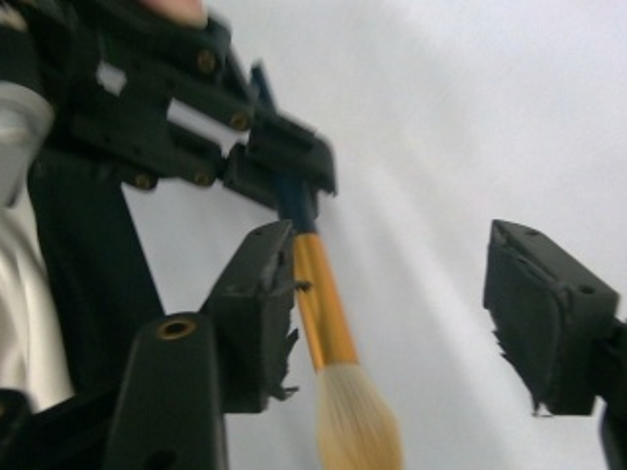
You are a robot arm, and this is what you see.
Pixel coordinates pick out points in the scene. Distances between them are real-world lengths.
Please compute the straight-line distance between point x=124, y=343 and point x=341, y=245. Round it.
Approximately 15 cm.
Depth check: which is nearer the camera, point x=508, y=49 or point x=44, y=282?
Point x=508, y=49.
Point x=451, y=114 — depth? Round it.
Approximately 22 cm.
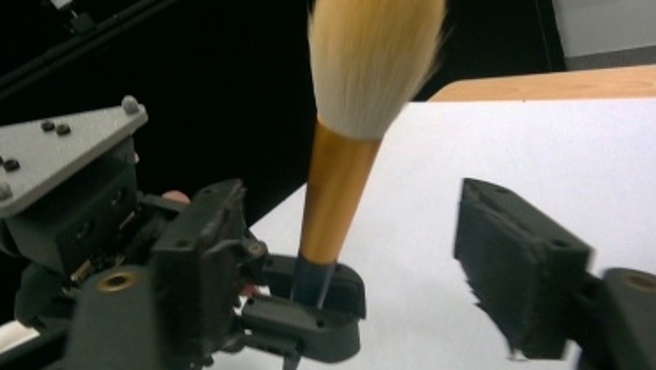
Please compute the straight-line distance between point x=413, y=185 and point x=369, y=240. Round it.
Approximately 8 cm.
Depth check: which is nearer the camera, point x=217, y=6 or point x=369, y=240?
Point x=369, y=240.
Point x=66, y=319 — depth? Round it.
Approximately 14 cm.
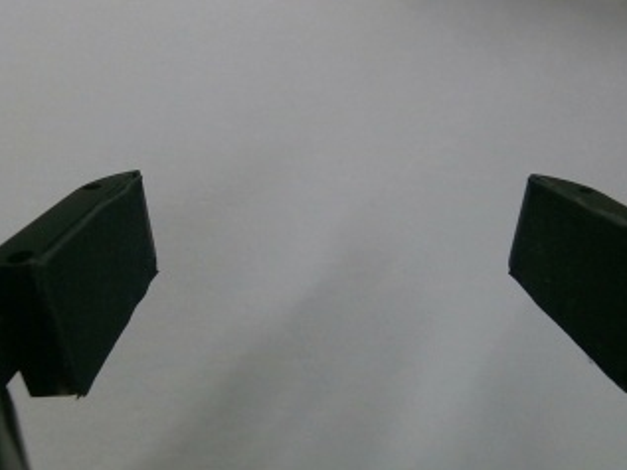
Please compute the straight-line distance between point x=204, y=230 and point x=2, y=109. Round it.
Approximately 12 cm.
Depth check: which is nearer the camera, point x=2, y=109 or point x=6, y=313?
Point x=6, y=313.
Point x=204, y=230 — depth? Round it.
Approximately 18 cm.
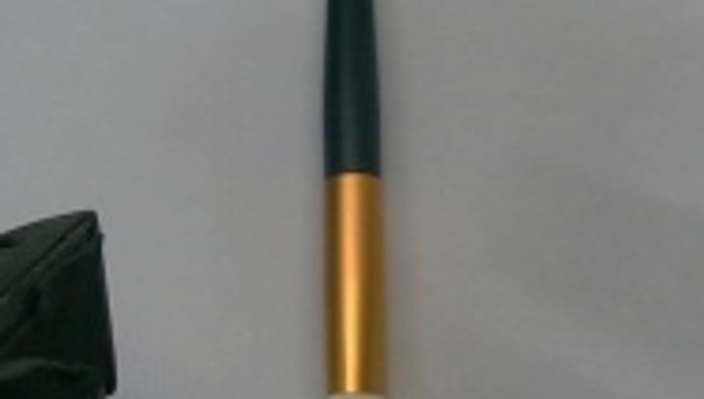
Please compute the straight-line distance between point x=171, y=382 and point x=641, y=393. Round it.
Approximately 10 cm.
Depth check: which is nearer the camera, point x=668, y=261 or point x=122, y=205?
Point x=668, y=261.
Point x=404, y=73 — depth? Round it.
Approximately 19 cm.
